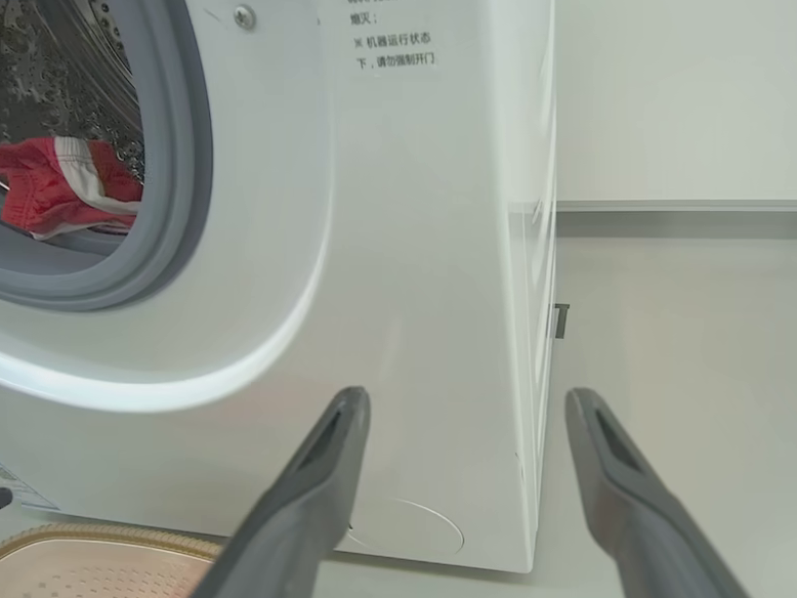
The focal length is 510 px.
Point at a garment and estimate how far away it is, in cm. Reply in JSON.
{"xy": [76, 191], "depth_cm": 33.7}
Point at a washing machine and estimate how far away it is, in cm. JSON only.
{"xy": [117, 364], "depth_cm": 34.1}
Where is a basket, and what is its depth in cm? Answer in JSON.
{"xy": [81, 581], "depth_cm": 39.2}
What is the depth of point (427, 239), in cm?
21.4
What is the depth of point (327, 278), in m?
0.24
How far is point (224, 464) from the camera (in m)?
0.37
